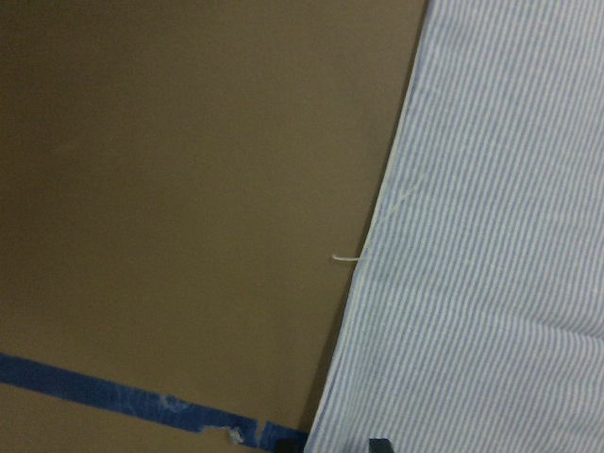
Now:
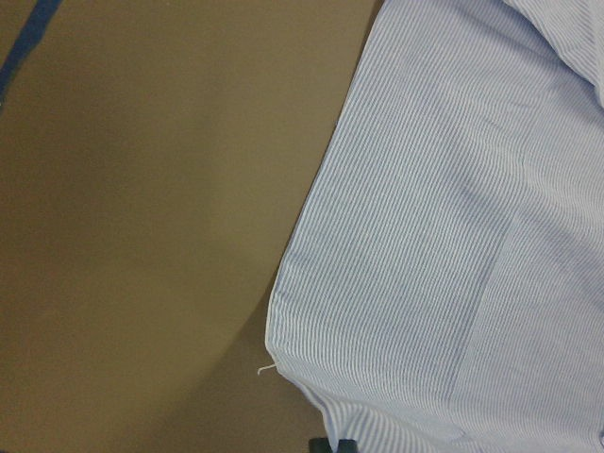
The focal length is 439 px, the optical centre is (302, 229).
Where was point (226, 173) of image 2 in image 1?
out of view
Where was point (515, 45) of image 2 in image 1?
out of view
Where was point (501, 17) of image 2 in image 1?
out of view
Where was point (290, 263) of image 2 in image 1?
[432, 46]
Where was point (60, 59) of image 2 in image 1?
out of view
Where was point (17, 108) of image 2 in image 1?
out of view
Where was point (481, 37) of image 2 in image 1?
out of view
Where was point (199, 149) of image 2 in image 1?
out of view
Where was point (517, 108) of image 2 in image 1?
out of view
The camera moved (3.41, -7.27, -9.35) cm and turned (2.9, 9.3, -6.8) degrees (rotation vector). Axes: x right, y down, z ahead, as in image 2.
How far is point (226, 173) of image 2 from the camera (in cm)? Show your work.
In image 1: out of view, so can't triangulate
Depth ≈ 24.8 cm
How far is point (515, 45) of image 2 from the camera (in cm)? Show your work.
In image 1: out of view, so can't triangulate
Depth ≈ 29.5 cm
